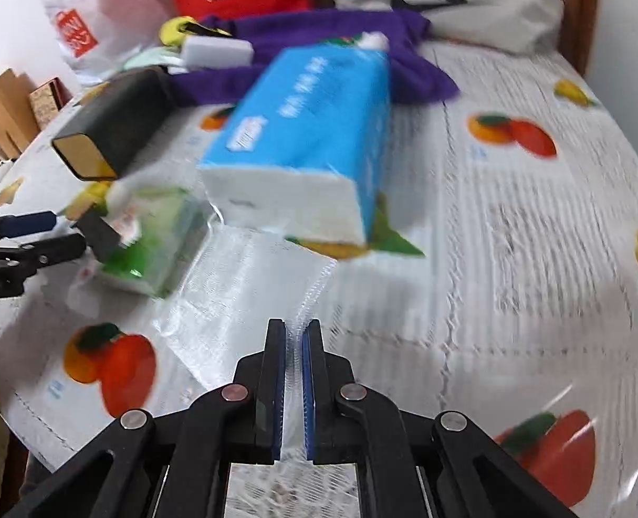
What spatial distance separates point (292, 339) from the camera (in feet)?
0.389

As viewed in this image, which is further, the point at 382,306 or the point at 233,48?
the point at 233,48

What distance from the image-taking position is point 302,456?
0.408 feet

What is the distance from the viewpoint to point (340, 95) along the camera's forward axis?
170 millimetres

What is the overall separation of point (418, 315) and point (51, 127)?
25.19 inches

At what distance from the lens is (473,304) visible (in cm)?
15.4

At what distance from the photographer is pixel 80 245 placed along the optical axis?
0.183m

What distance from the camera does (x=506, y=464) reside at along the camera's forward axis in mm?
51

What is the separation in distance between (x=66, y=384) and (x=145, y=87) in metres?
0.278

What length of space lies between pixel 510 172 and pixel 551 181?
3.6cm

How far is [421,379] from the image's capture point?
0.454 ft

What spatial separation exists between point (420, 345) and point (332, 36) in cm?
39.8

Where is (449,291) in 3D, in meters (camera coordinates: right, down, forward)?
(0.069, 0.017, 0.160)

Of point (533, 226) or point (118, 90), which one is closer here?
point (533, 226)

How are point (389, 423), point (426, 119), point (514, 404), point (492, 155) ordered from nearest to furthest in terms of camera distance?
point (389, 423) < point (514, 404) < point (492, 155) < point (426, 119)

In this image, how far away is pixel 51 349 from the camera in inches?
6.54

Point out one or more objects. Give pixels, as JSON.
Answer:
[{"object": "clear plastic bag", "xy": [244, 294]}]

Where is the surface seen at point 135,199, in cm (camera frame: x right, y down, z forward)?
(-12.8, -4.1, 19.8)
